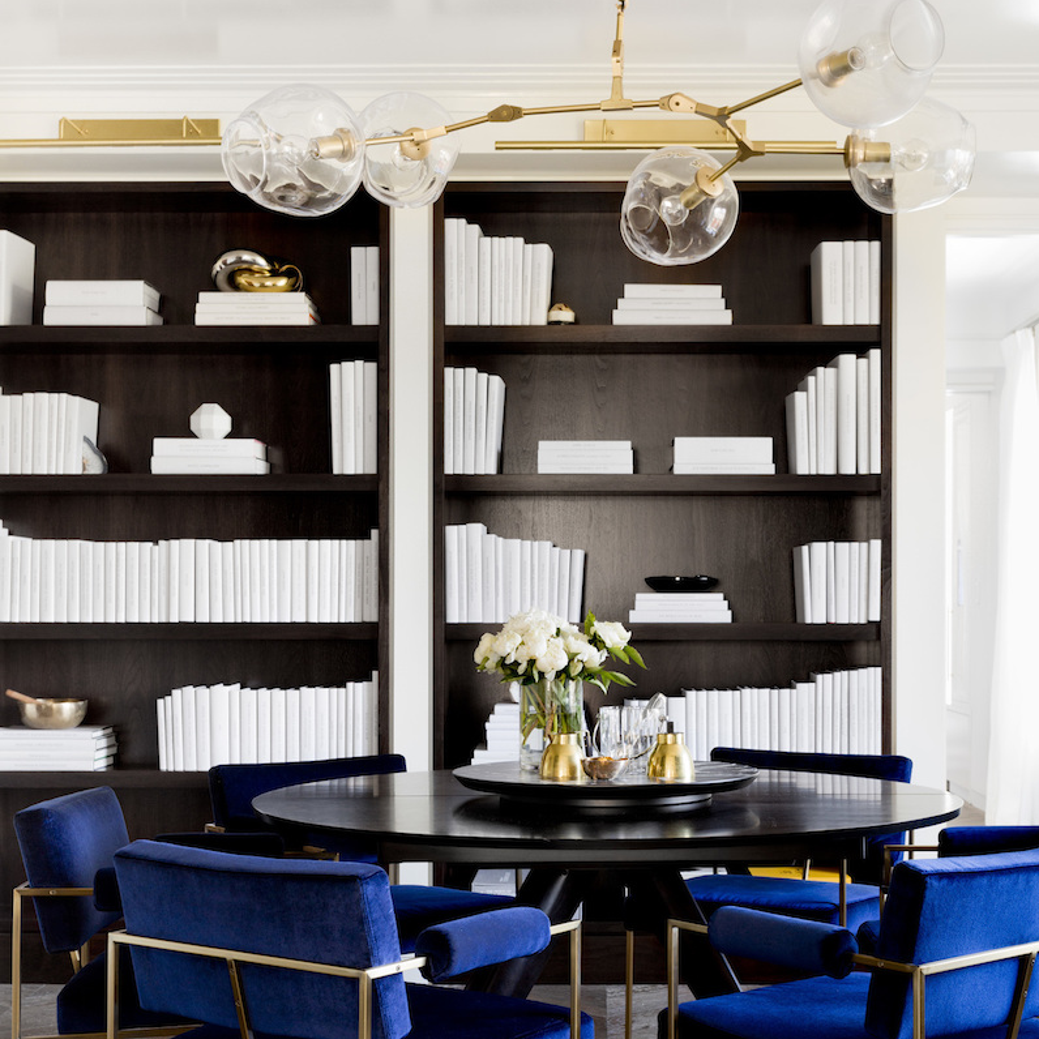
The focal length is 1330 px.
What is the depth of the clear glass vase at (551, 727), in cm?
302.1
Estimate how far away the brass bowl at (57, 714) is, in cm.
448.8
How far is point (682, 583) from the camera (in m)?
4.45
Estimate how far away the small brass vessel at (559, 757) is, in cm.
287.9
